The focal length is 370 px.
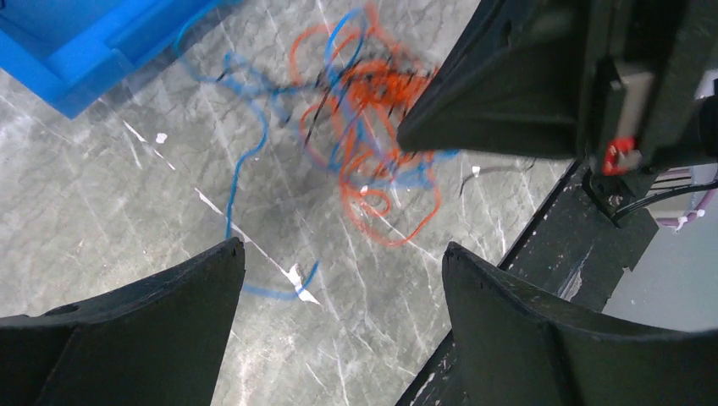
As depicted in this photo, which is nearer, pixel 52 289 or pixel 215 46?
pixel 52 289

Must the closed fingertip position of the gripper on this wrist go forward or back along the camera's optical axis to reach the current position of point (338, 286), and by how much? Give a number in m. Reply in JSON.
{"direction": "forward", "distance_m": 0.120}

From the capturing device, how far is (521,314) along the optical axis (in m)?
0.08

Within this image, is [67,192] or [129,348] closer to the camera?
[129,348]

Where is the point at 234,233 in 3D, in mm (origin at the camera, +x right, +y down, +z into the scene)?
(-83, 19, 246)

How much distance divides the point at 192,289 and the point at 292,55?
8.35 inches

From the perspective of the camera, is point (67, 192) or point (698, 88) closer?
point (698, 88)

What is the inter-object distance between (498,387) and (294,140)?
0.21 meters

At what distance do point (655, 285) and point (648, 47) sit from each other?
0.39 m

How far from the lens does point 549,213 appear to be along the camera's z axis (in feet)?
1.13

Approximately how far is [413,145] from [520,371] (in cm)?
11.6

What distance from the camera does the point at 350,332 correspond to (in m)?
0.27

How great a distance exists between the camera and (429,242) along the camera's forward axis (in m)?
0.30

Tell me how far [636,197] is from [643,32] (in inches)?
13.41

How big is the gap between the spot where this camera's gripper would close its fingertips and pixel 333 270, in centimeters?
12.4

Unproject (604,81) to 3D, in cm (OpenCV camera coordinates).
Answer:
(7.5, -3.8, 11.0)

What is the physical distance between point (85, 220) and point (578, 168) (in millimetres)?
412

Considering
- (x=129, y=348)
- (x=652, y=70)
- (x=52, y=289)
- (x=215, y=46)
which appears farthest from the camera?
(x=215, y=46)

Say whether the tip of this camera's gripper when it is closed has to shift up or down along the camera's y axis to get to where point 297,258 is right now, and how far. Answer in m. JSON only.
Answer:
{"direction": "down", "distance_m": 0.020}

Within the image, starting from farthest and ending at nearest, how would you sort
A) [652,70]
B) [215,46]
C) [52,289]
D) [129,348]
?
[215,46] → [52,289] → [652,70] → [129,348]

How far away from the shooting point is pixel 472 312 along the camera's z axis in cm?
10.8

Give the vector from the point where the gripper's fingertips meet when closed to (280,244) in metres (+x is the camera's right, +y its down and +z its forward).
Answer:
(-0.048, 0.010, 0.107)

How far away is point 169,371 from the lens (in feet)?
0.29

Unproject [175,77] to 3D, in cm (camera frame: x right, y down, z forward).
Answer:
(-12.0, -8.4, 23.8)

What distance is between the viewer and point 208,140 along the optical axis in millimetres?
243

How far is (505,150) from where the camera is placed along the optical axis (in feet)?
0.52

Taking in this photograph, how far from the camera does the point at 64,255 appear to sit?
21.2 cm
